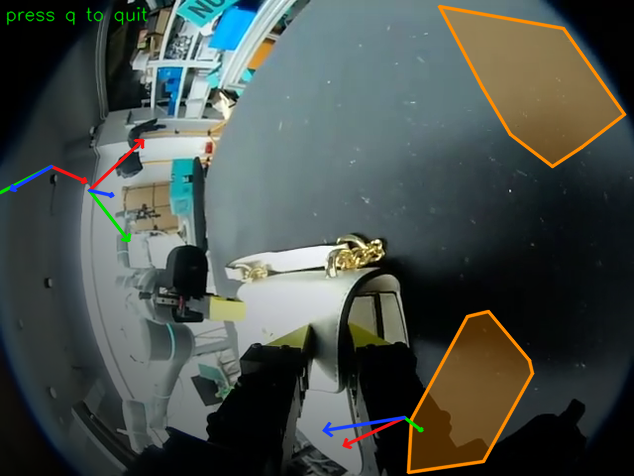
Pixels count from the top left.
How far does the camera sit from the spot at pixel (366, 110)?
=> approximately 0.116m
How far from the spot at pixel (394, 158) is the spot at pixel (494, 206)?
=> approximately 0.061m
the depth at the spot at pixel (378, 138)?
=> approximately 0.113m
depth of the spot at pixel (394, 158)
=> approximately 0.107m
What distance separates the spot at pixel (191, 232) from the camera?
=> approximately 1.226m
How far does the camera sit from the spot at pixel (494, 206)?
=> approximately 0.070m
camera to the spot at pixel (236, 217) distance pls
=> approximately 0.337m
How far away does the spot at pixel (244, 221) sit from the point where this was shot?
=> approximately 0.304m
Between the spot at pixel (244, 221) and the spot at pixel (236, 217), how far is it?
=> approximately 0.046m
